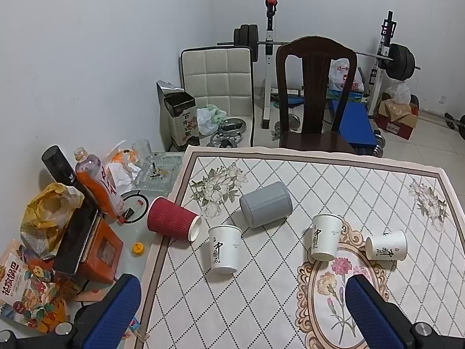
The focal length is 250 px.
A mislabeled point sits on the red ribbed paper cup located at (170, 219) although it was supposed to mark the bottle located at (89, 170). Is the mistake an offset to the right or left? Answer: right
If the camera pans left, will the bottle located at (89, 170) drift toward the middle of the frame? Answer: yes
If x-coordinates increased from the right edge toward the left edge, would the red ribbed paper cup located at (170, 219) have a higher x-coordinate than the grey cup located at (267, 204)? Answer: yes
